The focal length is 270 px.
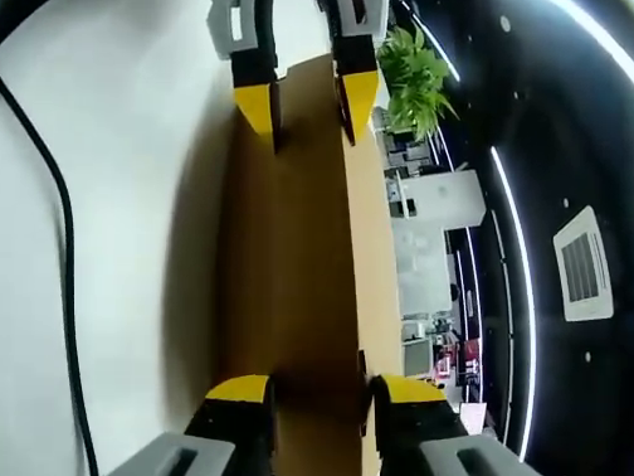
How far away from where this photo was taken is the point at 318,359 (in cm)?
10.7

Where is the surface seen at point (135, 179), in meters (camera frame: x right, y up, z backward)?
(-0.103, 0.035, -0.122)

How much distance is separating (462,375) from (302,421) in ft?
12.571

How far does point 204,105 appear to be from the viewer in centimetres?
18.5

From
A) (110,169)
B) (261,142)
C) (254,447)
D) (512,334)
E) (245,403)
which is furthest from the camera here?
(512,334)

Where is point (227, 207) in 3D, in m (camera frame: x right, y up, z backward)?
(-0.064, 0.023, -0.181)

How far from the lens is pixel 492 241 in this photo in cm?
391.9

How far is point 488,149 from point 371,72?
4.468m

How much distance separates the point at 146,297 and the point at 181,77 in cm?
16.7

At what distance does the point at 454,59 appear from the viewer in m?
3.360

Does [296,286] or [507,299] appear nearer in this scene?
[296,286]

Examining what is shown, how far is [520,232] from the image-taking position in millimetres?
2971

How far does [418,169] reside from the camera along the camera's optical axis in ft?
13.984

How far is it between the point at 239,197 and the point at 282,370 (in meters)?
0.115

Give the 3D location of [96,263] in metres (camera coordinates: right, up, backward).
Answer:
(-0.106, -0.010, -0.094)

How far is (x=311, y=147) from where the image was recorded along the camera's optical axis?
0.491 ft

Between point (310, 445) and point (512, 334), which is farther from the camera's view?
point (512, 334)

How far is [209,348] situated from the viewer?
0.491 feet

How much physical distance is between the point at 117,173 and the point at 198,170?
6.6 centimetres

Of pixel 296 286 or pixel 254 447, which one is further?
pixel 296 286

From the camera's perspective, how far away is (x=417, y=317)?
106.8 centimetres

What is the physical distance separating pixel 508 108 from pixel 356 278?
3.807 m

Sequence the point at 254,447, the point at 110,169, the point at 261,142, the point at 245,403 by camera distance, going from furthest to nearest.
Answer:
the point at 261,142 > the point at 110,169 > the point at 245,403 > the point at 254,447
